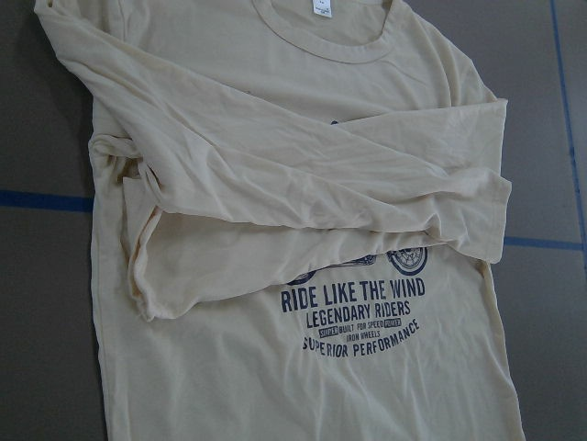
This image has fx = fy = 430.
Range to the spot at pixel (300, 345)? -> Its depth is about 13.3 in.
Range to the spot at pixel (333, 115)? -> Its depth is about 15.7 in.
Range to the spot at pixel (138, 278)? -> Its depth is about 11.2 in.
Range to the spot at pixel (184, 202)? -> Its depth is about 11.7 in.
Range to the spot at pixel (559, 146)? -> Its depth is about 22.5 in.
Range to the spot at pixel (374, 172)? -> Its depth is about 15.8 in.
